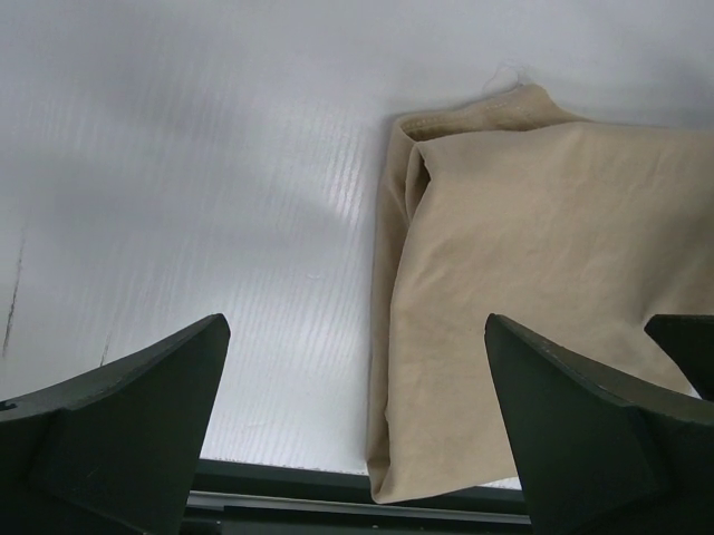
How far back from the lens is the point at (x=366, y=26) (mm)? ~199 mm.
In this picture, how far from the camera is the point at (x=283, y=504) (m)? ~0.274 m.
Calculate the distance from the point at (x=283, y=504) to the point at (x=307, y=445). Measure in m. ~0.049 m.
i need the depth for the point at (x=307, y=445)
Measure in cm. ~25.9 cm.
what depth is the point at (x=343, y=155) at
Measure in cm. ~21.3 cm.
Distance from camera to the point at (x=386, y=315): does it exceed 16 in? No.
